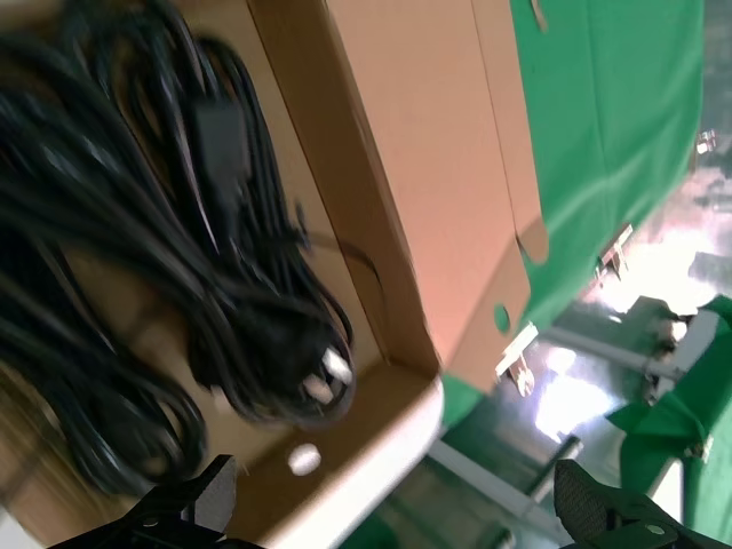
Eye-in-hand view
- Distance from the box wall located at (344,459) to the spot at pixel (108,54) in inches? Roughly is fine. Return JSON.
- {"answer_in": 9}
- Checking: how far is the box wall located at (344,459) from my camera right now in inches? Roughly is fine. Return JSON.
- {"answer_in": 10}
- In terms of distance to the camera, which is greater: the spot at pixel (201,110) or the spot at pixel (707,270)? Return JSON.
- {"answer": "spot at pixel (707,270)"}
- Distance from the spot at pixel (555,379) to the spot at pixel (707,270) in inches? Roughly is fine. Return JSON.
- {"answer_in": 85}
